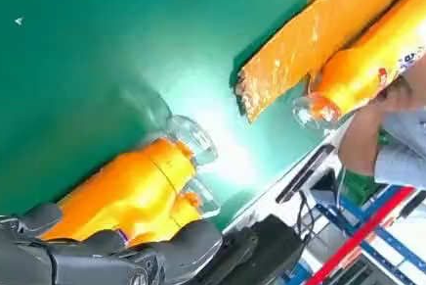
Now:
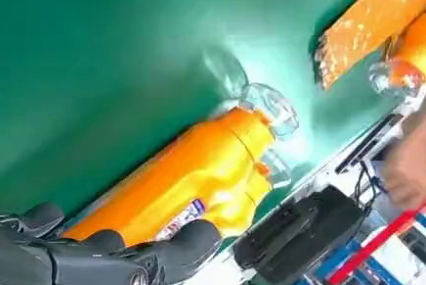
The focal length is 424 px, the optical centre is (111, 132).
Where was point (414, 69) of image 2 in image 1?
[331, 103]
